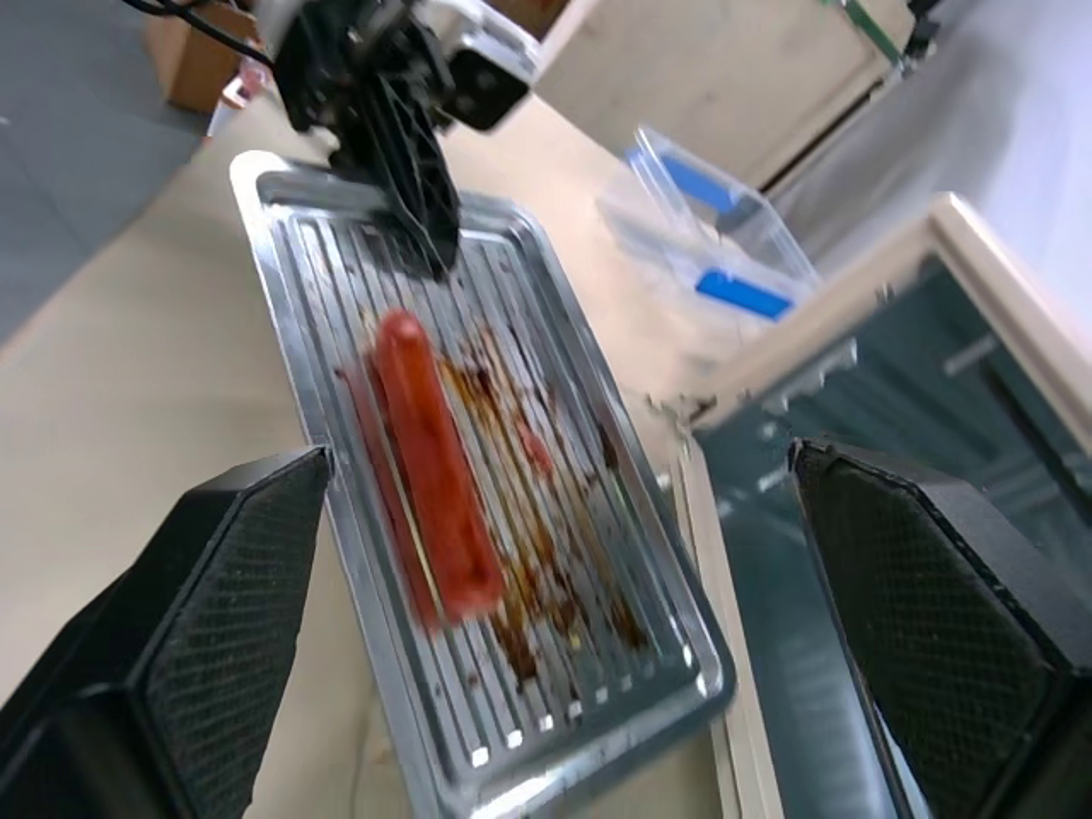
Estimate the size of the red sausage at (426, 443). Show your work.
Physical size ~ 10.1 cm
Edges: (387, 315), (479, 614)
Apparent size = sqrt((479 - 387)**2 + (614 - 315)**2) = 313 px
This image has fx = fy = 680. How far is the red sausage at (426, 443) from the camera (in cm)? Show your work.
Depth = focal length * physical size / apparent size = 680 * 10.1 / 313 = 21.9 cm
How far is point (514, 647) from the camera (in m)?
0.22
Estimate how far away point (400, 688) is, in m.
0.18
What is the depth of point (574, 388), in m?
0.30
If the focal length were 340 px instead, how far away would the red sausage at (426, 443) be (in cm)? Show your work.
Depth = focal length * physical size / apparent size = 340 * 10.1 / 313 = 11.0 cm
